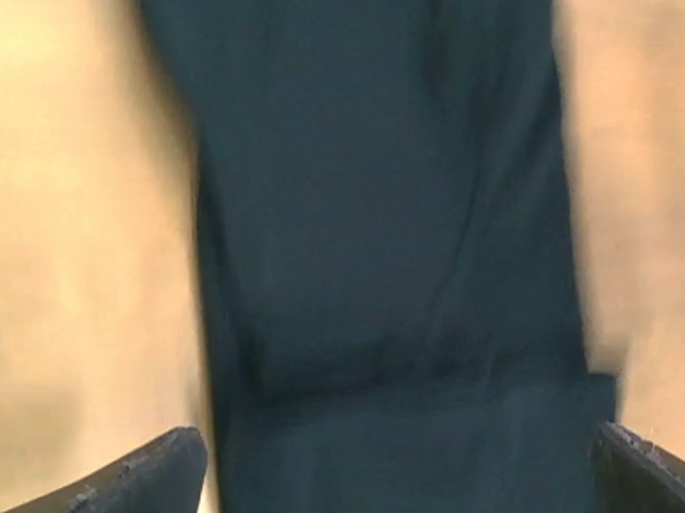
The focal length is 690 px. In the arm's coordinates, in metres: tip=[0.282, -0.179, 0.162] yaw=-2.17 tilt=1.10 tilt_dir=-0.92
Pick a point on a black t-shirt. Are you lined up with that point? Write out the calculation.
Black t-shirt: pixel (396, 373)
Spot straight below the gripper: (199, 435)
Gap right in the picture ≈ 0.082 m
Gap up in the picture ≈ 0.028 m
Picture right, in the arm's axes = (cos(yaw), sin(yaw)) = (cos(-2.17), sin(-2.17)) = (-0.564, -0.826)
Picture up, in the arm's axes = (-sin(yaw), cos(yaw)) = (0.826, -0.564)
Move = gap right * picture right + gap up * picture up = 0.082 * (-0.564, -0.826) + 0.028 * (0.826, -0.564) = (-0.023, -0.084) m
New position = tip + move = (0.282, -0.179) + (-0.023, -0.084) = (0.259, -0.263) m
Distance to move = sqrt((-0.023)^2 + (-0.084)^2) = 0.087 m
Lined up (within 0.02 m)? 0.087 >= 0.02, so no
